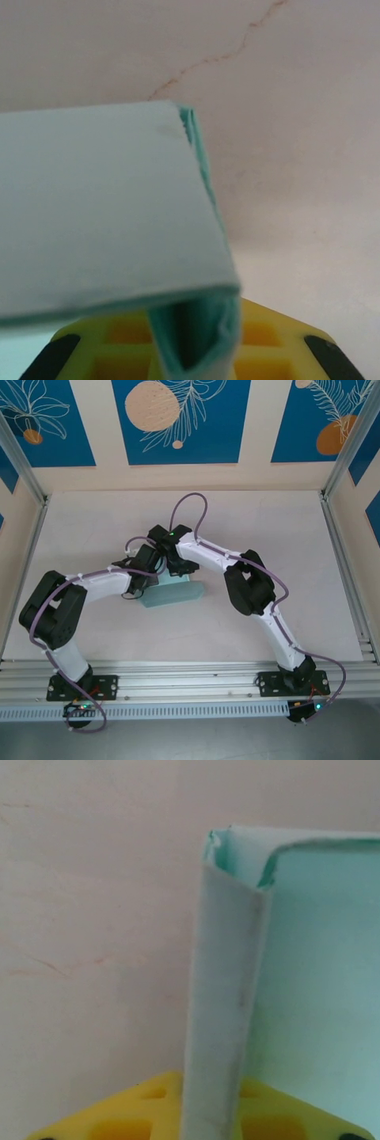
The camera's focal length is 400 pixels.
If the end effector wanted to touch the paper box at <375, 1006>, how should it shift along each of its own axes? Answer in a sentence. The three-part move needed to put the fingertips on the paper box at <375, 1006> is 2.0 inches to the right, 0.2 inches up and 1.1 inches forward.
